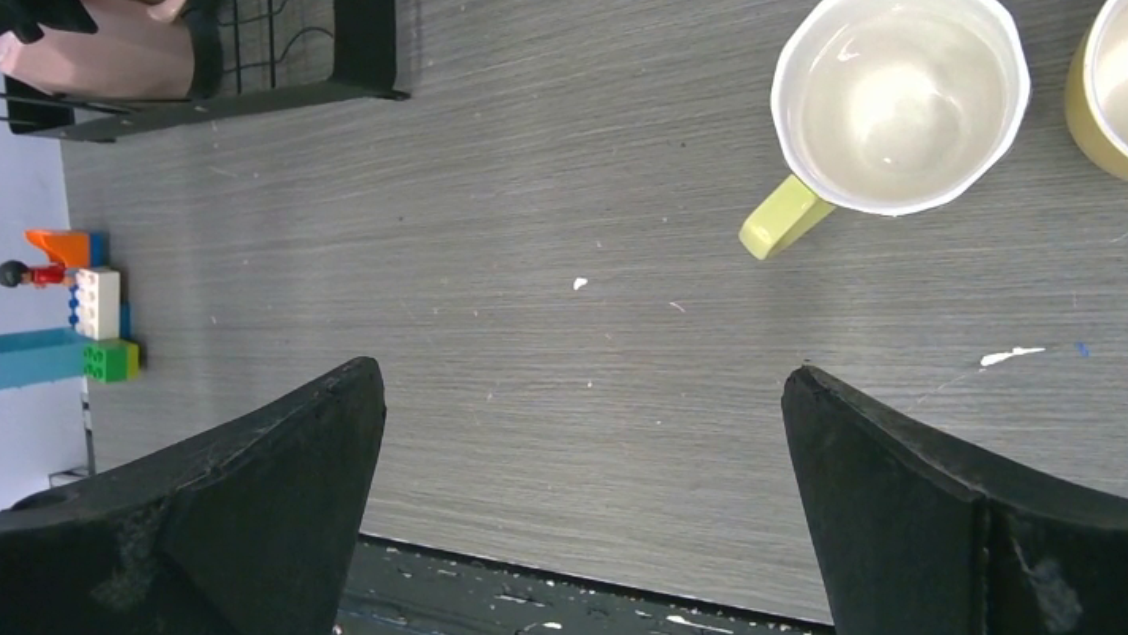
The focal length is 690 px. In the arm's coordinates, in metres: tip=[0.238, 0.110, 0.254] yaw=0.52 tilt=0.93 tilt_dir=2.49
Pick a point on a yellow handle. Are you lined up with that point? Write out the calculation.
Yellow handle: at (792, 211)
Where the gripper would land if lowered straight down: (801, 310)
Gap right in the image ≈ 0.016 m
Gap up in the image ≈ 0.045 m
Image right, in the arm's axes = (cos(yaw), sin(yaw)) = (cos(0.52), sin(0.52)) = (0.868, 0.497)
Image up, in the arm's axes = (-sin(yaw), cos(yaw)) = (-0.497, 0.868)
Move = gap right × image right + gap up × image up = 0.016 × (0.868, 0.497) + 0.045 × (-0.497, 0.868) = (-0.008, 0.047) m
New position = tip + move = (0.238, 0.110) + (-0.008, 0.047) = (0.230, 0.157) m
Length of the move = √((-0.008)² + 0.047²) = 0.048 m
Lined up (within 0.02 m)? 0.048 ≥ 0.02, so no
